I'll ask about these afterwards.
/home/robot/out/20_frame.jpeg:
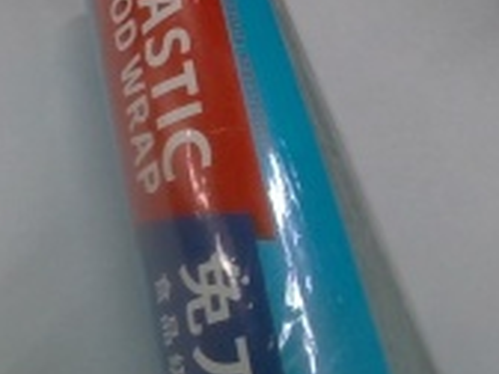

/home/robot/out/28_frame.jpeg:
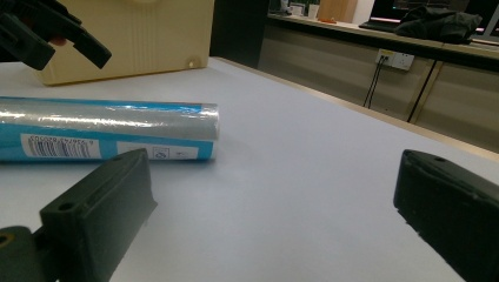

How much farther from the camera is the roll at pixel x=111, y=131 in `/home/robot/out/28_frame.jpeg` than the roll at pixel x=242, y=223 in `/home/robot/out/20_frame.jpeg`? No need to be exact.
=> 95 millimeters
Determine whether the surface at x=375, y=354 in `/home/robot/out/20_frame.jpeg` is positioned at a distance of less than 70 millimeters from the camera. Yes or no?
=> no
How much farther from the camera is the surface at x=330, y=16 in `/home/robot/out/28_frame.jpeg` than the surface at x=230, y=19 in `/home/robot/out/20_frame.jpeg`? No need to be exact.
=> 1736 millimeters
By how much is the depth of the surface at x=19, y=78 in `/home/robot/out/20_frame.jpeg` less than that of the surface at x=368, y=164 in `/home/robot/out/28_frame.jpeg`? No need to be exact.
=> 105 millimeters
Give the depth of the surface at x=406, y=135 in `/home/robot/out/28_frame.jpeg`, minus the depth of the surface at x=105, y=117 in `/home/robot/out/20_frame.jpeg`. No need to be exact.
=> 184 millimeters
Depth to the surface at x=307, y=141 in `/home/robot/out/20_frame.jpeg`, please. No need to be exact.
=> 150 millimeters
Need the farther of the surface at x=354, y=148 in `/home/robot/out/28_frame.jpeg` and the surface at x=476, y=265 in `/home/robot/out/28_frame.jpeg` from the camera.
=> the surface at x=354, y=148 in `/home/robot/out/28_frame.jpeg`
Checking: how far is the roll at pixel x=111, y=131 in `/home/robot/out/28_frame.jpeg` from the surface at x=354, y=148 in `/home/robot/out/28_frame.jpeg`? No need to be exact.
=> 283 millimeters
